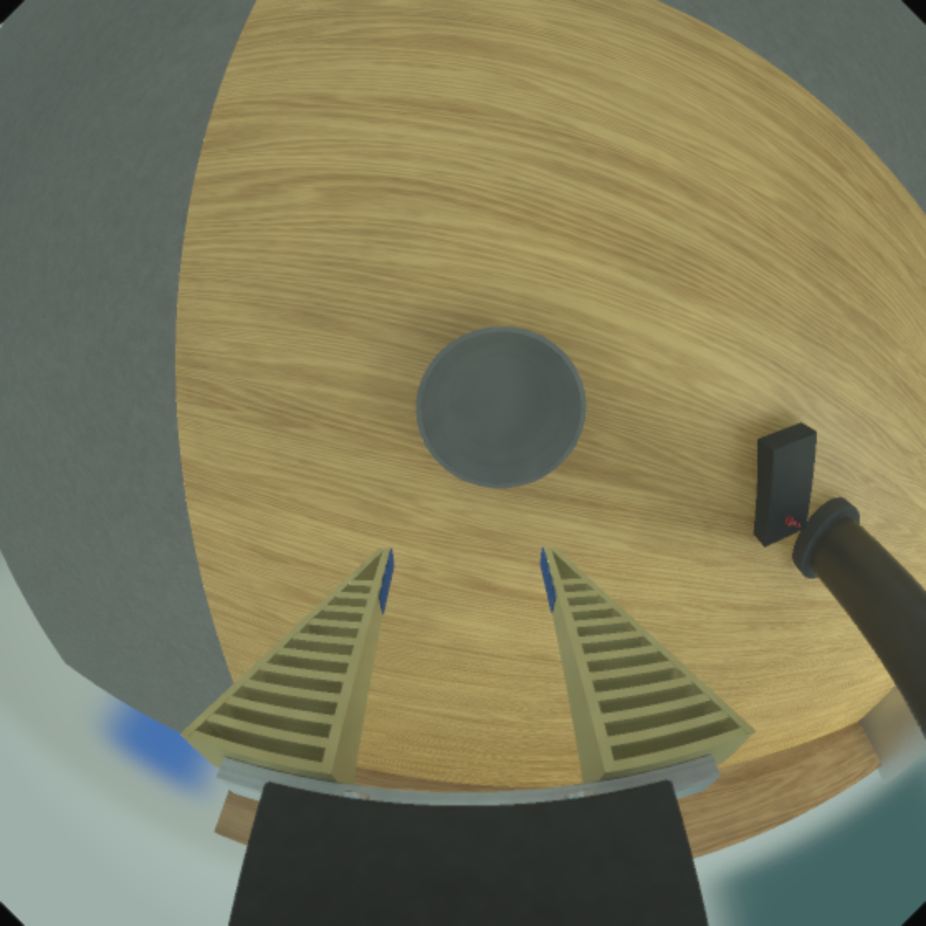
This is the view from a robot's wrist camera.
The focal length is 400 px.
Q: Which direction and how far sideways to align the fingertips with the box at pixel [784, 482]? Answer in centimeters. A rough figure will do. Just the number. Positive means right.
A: 25
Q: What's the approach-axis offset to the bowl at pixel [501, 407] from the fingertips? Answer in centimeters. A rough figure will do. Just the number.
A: 14
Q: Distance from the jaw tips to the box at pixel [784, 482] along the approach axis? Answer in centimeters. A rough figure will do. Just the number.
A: 12
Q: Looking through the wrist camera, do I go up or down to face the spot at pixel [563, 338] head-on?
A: up
